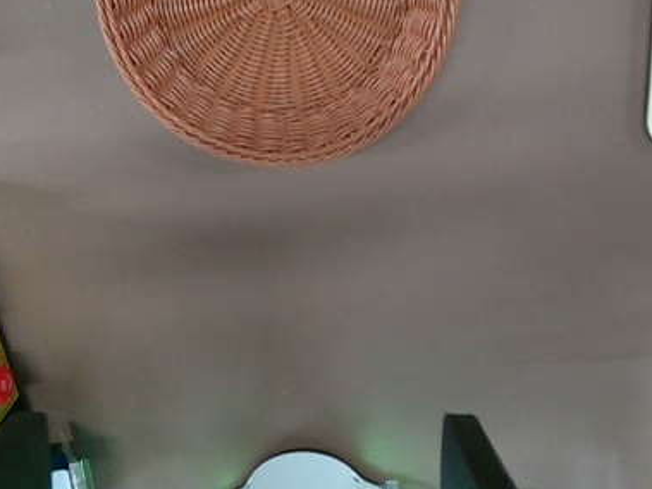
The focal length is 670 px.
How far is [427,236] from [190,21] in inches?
11.87

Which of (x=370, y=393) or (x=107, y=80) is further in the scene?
(x=370, y=393)

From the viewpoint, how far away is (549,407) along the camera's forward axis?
2.415ft

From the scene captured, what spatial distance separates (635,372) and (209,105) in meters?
0.515

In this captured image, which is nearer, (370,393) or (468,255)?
(468,255)

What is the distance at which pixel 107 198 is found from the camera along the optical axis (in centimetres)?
65.5

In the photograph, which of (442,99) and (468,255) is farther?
(468,255)

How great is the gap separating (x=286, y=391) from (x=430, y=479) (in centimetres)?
20.0

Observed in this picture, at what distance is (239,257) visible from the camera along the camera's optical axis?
2.217 ft

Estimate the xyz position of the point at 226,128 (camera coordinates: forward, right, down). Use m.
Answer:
(0.588, -0.089, -0.104)

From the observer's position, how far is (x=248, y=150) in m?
0.575

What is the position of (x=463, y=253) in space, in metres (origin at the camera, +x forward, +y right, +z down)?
(0.666, 0.135, 0.009)

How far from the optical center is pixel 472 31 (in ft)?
1.904

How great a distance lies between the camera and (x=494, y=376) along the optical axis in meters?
0.722

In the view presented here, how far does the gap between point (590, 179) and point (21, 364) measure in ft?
2.063

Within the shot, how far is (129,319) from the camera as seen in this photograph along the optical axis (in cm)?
70.9

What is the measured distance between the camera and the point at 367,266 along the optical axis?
67.5 cm

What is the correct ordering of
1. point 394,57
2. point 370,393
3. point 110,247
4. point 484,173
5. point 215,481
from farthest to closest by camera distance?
1. point 215,481
2. point 370,393
3. point 110,247
4. point 484,173
5. point 394,57

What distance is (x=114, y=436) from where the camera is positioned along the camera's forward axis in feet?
2.538

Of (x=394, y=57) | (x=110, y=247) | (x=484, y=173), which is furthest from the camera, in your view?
(x=110, y=247)

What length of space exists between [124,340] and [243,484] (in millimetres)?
231

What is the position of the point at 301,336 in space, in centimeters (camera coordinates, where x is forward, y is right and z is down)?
(71.1, -2.6, 9.6)

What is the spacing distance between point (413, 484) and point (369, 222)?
1.081 feet
